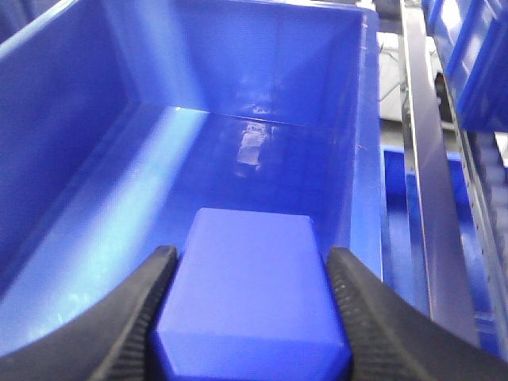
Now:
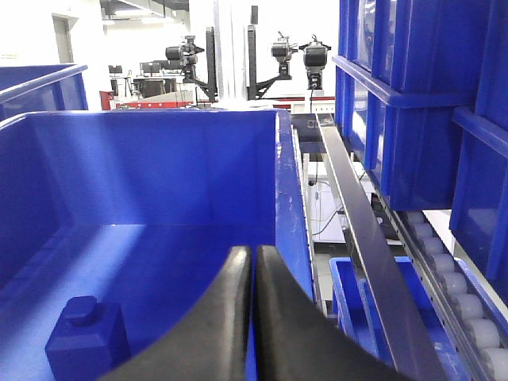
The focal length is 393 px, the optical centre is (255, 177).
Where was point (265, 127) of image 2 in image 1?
[347, 29]
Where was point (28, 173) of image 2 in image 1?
[98, 51]
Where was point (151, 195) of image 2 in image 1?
[216, 85]
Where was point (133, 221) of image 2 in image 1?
[197, 106]
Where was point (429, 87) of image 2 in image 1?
out of view
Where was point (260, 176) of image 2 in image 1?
[331, 81]
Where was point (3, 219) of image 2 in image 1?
[80, 99]
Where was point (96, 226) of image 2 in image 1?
[161, 107]
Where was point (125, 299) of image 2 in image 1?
[192, 190]
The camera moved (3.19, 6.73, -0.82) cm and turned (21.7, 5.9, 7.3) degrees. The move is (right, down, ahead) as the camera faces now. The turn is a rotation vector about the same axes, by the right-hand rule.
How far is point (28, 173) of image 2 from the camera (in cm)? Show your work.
Same point in image 1: (98, 51)
Lens distortion: small
With the camera's turn undone = (98, 51) rotated by (-21.7, -5.9, -7.3) degrees = (50, 225)
Parallax in y = 225 - 173 = 52 px
Pixels from centre = 225 - 177 = 48 px
Depth = (focal length × move down - pixels from centre × move ahead) / parallax = (393 × 6.73 - 48 × (-0.82)) / 52 = (2644.89 - (-39.36)) / 52 = 2684.25 / 52 = 51.6 cm
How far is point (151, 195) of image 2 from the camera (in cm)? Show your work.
Same point in image 1: (216, 85)
Lens distortion: small
With the camera's turn undone = (216, 85) rotated by (-21.7, -5.9, -7.3) degrees = (173, 244)
Parallax in y = 244 - 195 = 49 px
Pixels from centre = 244 - 177 = 67 px
Depth = (focal length × move down - pixels from centre × move ahead) / parallax = (393 × 6.73 - 67 × (-0.82)) / 49 = (2644.89 - (-54.94)) / 49 = 2699.83 / 49 = 55.1 cm
